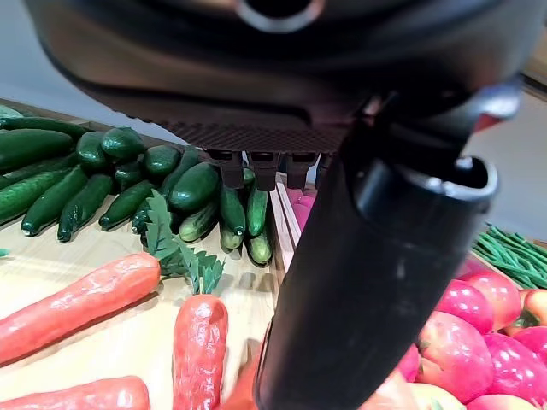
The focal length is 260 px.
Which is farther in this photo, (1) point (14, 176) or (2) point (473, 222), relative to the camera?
(1) point (14, 176)

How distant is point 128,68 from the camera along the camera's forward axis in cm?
4.6

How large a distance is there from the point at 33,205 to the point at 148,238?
15.3 centimetres

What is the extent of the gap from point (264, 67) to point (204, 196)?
0.355 metres

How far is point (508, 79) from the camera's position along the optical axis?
0.047 meters

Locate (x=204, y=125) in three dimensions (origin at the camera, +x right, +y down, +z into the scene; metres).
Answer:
(-0.021, -0.022, 0.065)

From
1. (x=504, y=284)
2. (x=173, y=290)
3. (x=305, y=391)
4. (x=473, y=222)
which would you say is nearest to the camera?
(x=473, y=222)

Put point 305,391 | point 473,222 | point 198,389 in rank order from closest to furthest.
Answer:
point 473,222
point 305,391
point 198,389

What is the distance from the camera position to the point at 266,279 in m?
0.310

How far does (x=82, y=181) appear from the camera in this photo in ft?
1.178

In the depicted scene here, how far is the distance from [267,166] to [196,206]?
0.813ft

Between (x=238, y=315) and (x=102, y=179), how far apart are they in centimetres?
29.7

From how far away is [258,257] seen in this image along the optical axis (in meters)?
0.335

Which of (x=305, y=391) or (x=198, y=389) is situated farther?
(x=198, y=389)

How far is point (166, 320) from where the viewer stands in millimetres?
221

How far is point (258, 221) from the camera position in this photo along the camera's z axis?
360mm

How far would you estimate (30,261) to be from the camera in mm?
245

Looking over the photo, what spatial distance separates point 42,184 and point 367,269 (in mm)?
430

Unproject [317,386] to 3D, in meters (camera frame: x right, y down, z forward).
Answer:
(0.008, 0.045, 0.069)

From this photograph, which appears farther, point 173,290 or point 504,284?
point 504,284

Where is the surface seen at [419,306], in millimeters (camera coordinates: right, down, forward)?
(27, 19, 55)

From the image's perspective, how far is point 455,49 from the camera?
4.1cm

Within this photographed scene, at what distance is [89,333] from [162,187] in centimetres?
23.4
